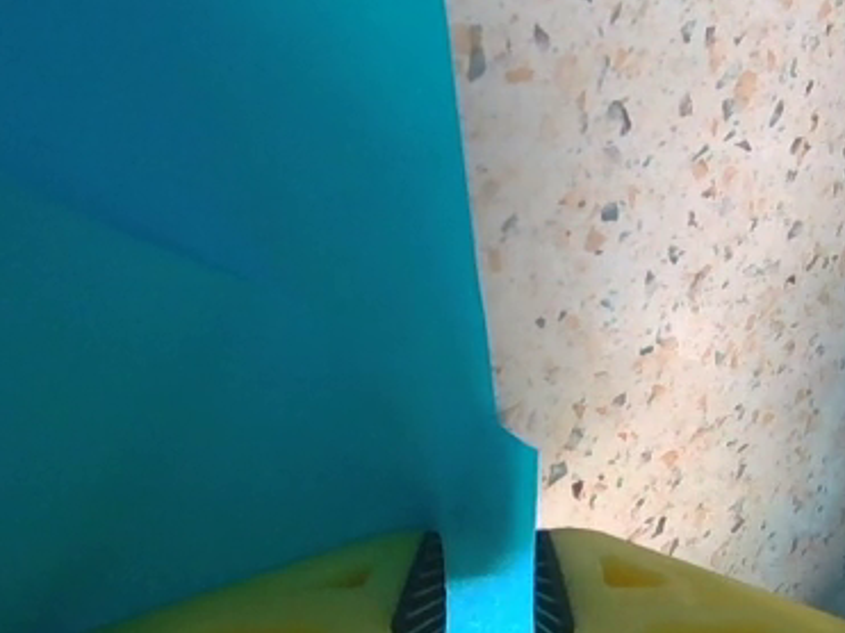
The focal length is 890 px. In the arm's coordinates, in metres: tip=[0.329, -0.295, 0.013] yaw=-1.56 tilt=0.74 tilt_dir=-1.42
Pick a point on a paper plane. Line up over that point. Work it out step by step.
Paper plane: at (83, 269)
Where the gripper would land: (464, 557)
Gap right in the picture ~ -0.033 m
Gap up in the picture ~ 0.042 m
Picture right, in the arm's axes = (cos(yaw), sin(yaw)) = (cos(-1.56), sin(-1.56)) = (0.011, -1.000)
Picture up, in the arm's axes = (-sin(yaw), cos(yaw)) = (1.000, 0.011)
Move = gap right * picture right + gap up * picture up = -0.033 * (0.011, -1.000) + 0.042 * (1.000, 0.011) = (0.042, 0.033) m
Goal = tip + move = (0.329, -0.295) + (0.042, 0.033) = (0.371, -0.262) m
Length of the move = sqrt(0.042**2 + 0.033**2) = 0.053 m
Already lined up (within 0.02 m)? 0.053 >= 0.02, so no
